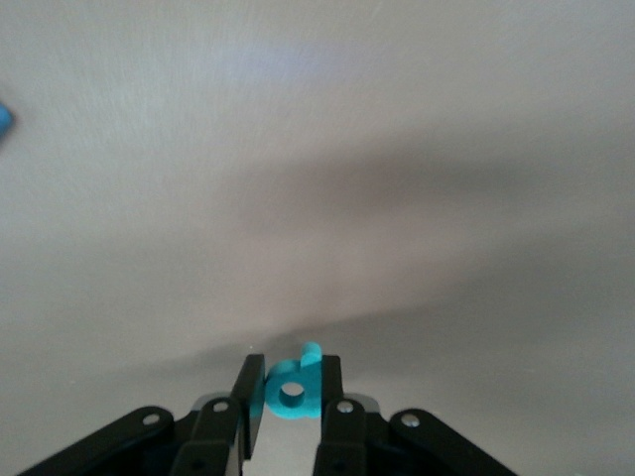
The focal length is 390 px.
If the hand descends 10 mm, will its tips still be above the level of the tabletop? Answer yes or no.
Yes.
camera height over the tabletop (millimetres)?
167
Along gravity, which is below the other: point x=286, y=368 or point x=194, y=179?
point x=194, y=179
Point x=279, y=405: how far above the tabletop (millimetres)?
44
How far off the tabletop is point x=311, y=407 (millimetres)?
45
